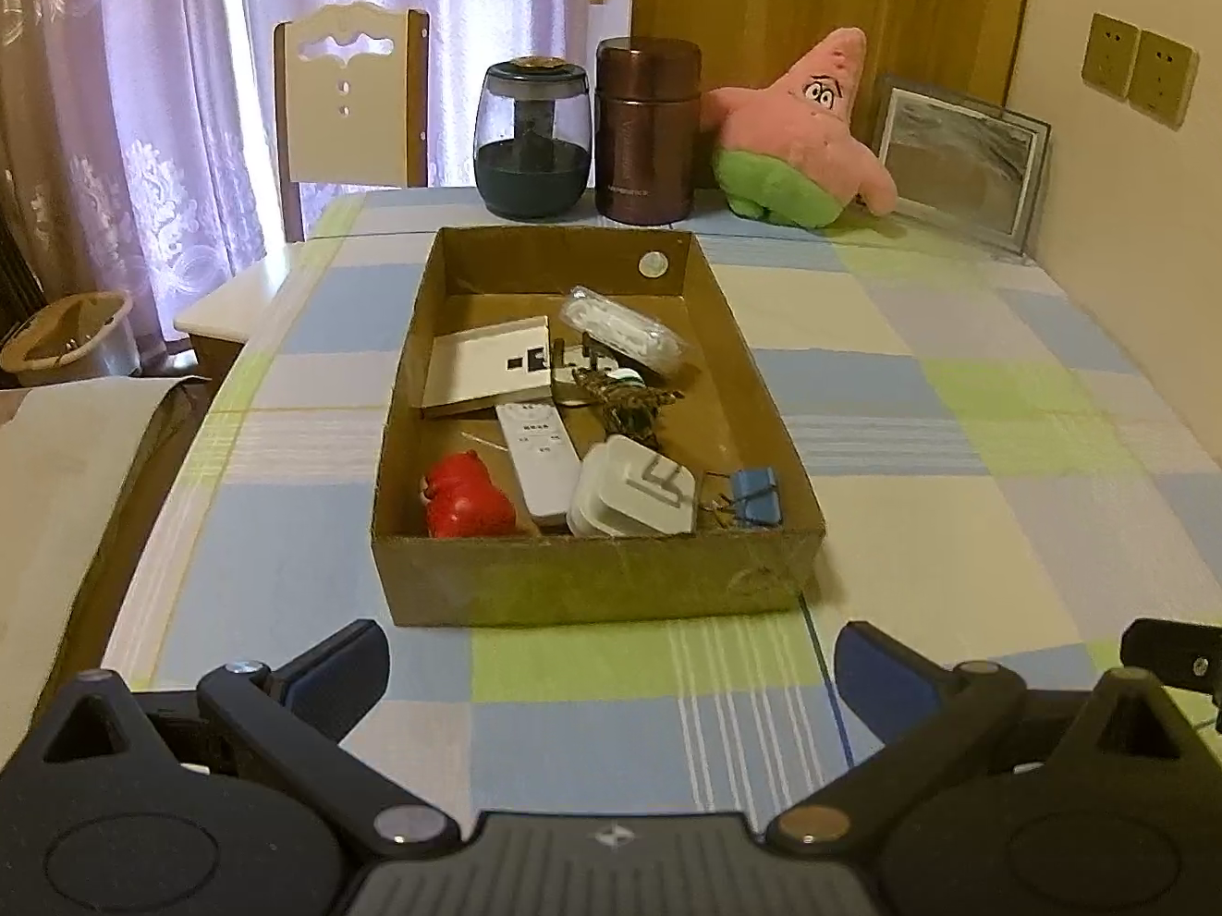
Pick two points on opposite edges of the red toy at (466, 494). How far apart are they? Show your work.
Actual size: about 4.1 cm
Edge pixels: (424, 499), (503, 491)
Apparent size = sqrt((503 - 424)^2 + (499 - 491)^2) = 79 px
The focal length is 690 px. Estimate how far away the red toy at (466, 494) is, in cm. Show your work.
Distance from the camera = focal length * actual size / apparent size = 690 * 4.1 / 79 = 35.8 cm
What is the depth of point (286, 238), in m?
1.437
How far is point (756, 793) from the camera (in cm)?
27.3
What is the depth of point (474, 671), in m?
0.313
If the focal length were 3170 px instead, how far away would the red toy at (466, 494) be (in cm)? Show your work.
Distance from the camera = focal length * actual size / apparent size = 3170 * 4.1 / 79 = 164.5 cm
